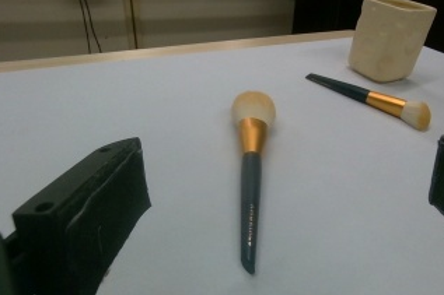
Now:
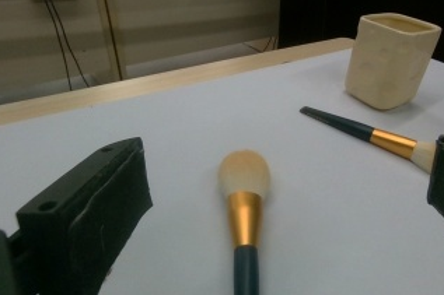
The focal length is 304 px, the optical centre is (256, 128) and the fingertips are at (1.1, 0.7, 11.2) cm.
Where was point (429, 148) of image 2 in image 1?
[417, 106]
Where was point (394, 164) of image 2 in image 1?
[386, 120]
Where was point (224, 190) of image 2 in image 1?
[236, 120]
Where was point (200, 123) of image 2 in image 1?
[215, 79]
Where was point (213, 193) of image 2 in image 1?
[226, 126]
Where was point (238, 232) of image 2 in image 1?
[246, 143]
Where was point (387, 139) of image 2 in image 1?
[381, 99]
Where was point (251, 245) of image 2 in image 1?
[256, 152]
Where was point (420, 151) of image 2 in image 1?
[409, 109]
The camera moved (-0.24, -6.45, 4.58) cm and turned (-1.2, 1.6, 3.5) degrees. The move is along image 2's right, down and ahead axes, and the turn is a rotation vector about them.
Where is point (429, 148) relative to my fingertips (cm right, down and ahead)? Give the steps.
Match in image 1: (417, 106)
Lens distortion: small
With the camera's turn undone = (417, 106) rotated by (1.2, -1.6, -3.5) degrees = (405, 91)
Shift in y = 91 − 148 = -57 px
Pixels from centre = 91 − 128 = -37 px
Depth = (focal length × move down − pixels from centre × move ahead) ÷ shift = (304 × (-6.45) − (-37) × 4.58) ÷ (-57) = (-1960.8 − (-169.46)) ÷ (-57) = -1791.34 ÷ (-57) = 31.4 cm
Right of the camera ≈ 18.0 cm
Down from the camera ≈ 2.2 cm
From the fingertips = (right, down, depth) − fingertips = (18.0, 2.2, 31.4) − (1.1, 0.7, 11.2) = (16.9, 1.5, 20.2) cm
Between the fingers? no
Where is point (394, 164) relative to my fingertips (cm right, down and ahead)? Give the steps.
Match in image 1: (386, 120)
Lens distortion: small
With the camera's turn undone = (386, 120) rotated by (1.2, -1.6, -3.5) degrees = (375, 106)
Shift in y = 106 − 164 = -58 px
Pixels from centre = 106 − 128 = -22 px
Depth = (focal length × move down − pixels from centre × move ahead) ÷ shift = (304 × (-6.45) − (-22) × 4.58) ÷ (-58) = (-1960.8 − (-100.76)) ÷ (-58) = -1860.04 ÷ (-58) = 32.1 cm
Right of the camera = (x − centre x) × depth ÷ focal length = (394 − 256) × 32.1 ÷ 304 = 14.6 cm
Down from the camera = (y − centre y) × depth ÷ focal length = (164 − 128) × 32.1 ÷ 304 = 3.8 cm
From the fingertips = (right, down, depth) − fingertips = (14.6, 3.8, 32.1) − (1.1, 0.7, 11.2) = (13.5, 3.1, 20.9) cm
Between the fingers? no
